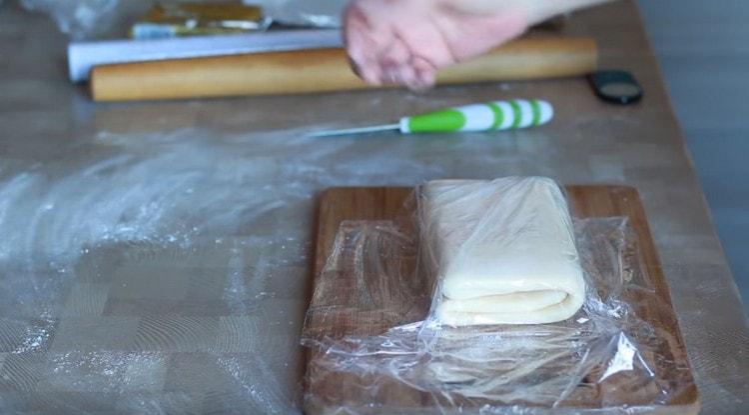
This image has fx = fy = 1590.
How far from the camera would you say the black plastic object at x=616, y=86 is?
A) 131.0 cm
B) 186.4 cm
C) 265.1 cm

A

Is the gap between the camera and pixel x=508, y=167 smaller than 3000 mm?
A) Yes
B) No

A

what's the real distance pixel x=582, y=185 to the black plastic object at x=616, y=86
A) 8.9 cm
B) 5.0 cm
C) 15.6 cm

C

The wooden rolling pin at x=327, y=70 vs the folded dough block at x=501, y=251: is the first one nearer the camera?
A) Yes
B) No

B

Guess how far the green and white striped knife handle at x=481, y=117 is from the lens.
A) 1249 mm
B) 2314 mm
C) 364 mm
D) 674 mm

A

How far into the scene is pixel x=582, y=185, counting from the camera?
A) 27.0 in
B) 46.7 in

B

